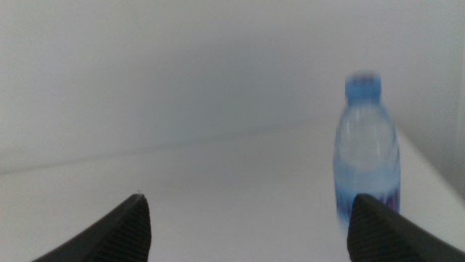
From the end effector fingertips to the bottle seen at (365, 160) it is 225 mm.
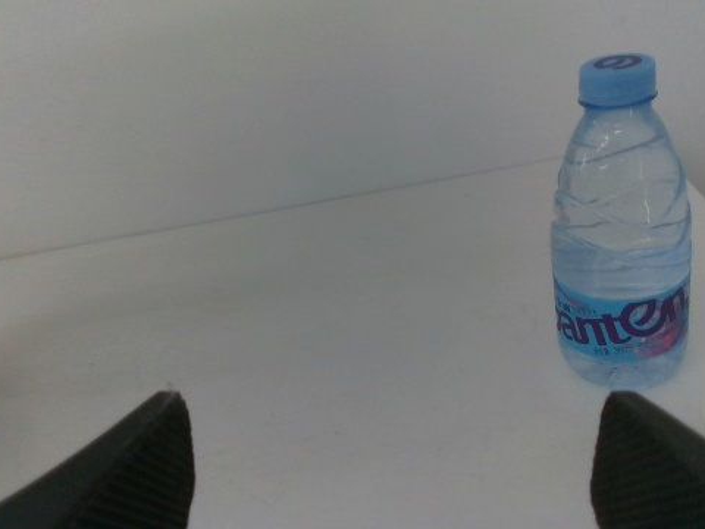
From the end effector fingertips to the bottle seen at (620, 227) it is 219 mm.
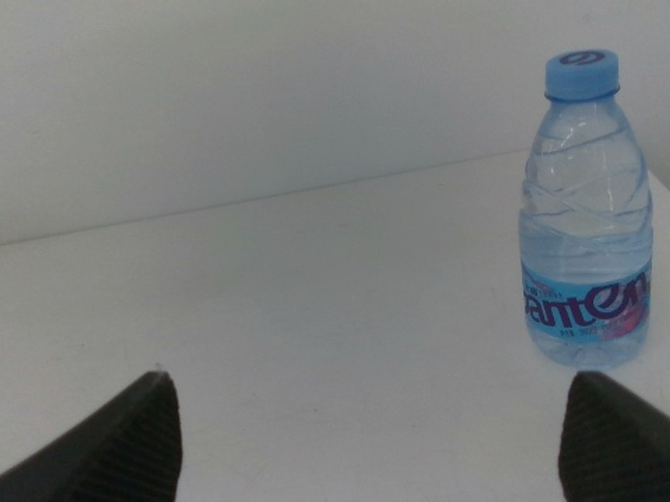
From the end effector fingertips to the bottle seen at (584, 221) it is 218 mm.
